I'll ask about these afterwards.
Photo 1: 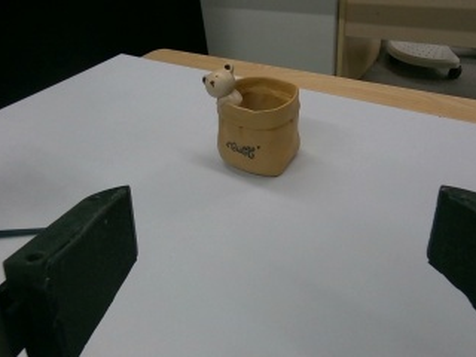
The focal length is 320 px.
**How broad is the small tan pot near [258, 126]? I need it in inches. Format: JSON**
{"estimate_in": 3.0}

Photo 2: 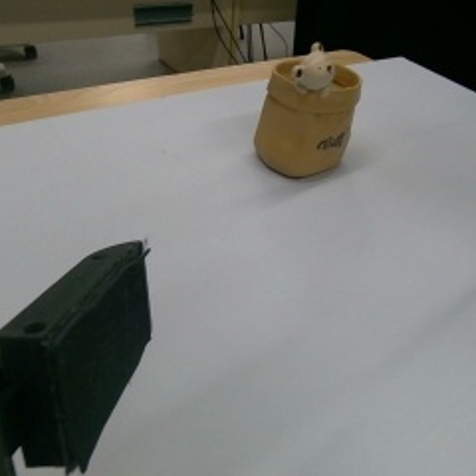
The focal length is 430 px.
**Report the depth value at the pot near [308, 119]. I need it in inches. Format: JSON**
{"estimate_in": 13.1}

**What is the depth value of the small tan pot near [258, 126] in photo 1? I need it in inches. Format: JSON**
{"estimate_in": 11.2}

